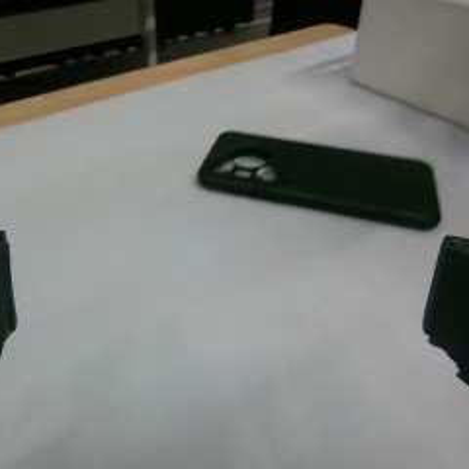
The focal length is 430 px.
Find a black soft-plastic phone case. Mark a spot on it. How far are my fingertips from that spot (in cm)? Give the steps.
Where the fingertips would meet: at (215, 263), depth ~ 11.4 cm
Black soft-plastic phone case: at (370, 186), depth ~ 29.3 cm
Ahead = object depth - fingertip depth = 29.3 - 11.4 = 17.9 cm
Right of the fingertips ~ 12.2 cm
Down from the fingertips ~ -4.1 cm
Total distance = sqrt(ahead**2 + right**2 + down**2) = sqrt(17.9**2 + 12.2**2 + (-4.1)**2) = 22.0 cm
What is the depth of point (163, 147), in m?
0.355
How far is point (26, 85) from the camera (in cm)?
197.7
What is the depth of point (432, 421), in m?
0.182
